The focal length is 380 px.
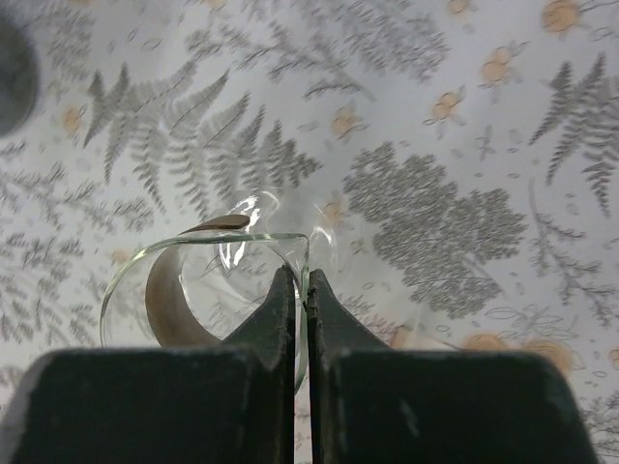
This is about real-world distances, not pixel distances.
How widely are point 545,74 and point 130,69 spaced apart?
0.834 ft

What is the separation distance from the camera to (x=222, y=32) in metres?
0.230

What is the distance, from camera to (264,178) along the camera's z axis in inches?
9.73

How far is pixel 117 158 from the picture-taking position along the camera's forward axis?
252mm

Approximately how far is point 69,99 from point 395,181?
21.9 cm

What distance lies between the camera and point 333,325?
91 millimetres

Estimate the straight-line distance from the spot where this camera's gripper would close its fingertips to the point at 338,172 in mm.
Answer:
111

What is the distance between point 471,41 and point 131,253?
259mm

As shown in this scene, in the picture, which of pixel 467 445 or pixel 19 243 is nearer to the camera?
pixel 467 445

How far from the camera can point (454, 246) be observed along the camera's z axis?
0.247 m

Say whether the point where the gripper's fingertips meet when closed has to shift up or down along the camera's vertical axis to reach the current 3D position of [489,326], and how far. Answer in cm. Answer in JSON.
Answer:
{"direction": "down", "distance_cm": 4.6}

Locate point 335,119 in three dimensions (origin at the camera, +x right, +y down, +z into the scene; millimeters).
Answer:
(17, -71, 236)

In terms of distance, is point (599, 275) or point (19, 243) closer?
point (599, 275)

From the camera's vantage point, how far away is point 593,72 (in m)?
0.219

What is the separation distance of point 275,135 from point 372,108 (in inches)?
2.48

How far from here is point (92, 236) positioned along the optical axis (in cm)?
26.5

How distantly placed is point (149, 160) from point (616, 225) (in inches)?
11.93

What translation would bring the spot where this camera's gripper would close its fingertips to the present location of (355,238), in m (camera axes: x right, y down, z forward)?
(0.034, -0.014, 0.102)

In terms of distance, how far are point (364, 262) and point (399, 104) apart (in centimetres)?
10.2

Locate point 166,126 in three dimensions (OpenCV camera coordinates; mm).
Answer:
(-91, -70, 245)

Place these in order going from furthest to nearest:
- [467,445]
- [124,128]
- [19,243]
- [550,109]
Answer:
[19,243], [124,128], [550,109], [467,445]

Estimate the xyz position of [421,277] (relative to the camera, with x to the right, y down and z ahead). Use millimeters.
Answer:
(76, 30, 253)

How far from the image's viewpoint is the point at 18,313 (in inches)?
11.16

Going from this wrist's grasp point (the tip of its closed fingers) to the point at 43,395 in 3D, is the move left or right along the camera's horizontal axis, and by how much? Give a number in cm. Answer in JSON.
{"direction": "left", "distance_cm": 2.0}

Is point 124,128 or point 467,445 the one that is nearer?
point 467,445

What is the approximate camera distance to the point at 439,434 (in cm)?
2.9

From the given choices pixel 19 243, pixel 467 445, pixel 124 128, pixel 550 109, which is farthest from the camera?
pixel 19 243
